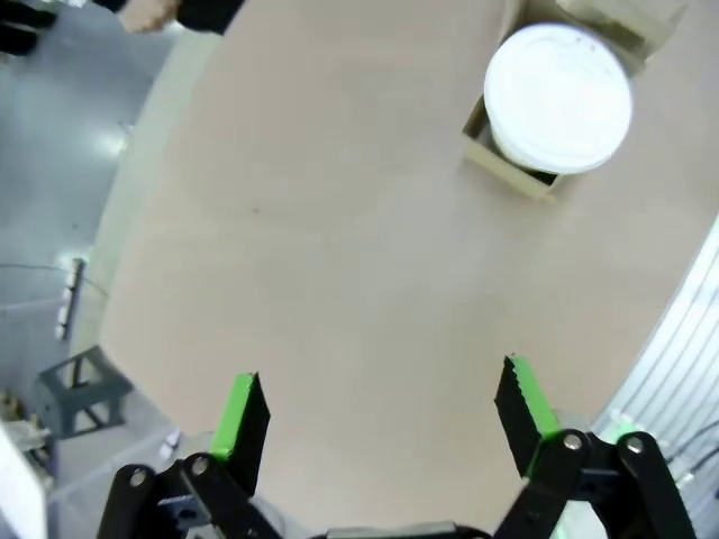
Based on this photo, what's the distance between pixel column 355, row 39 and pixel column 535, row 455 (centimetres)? Approximately 43.5 centimetres.
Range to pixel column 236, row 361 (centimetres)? Approximately 47.4 centimetres.
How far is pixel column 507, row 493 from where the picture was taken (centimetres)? Approximately 39.3 centimetres.
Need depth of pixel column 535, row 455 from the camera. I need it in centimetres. Approximately 9.7 centimetres.
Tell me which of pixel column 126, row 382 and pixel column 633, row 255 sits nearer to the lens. Pixel column 633, row 255.
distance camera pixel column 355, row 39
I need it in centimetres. Approximately 39.9 centimetres.
